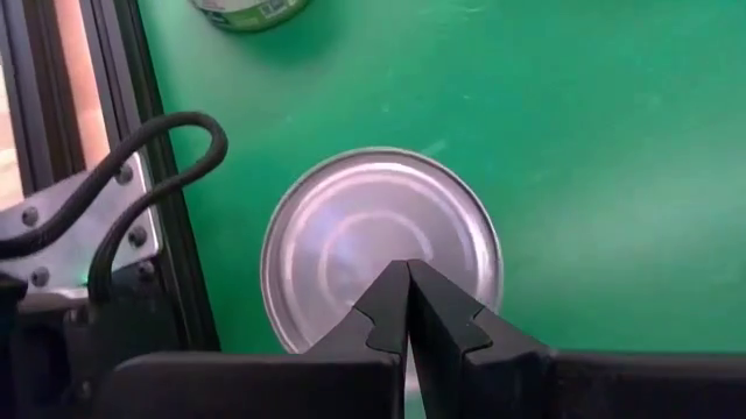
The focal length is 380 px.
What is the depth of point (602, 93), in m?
0.154
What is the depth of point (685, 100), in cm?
14.6
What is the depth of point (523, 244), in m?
0.153
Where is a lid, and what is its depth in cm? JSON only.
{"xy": [379, 208], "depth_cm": 13.3}
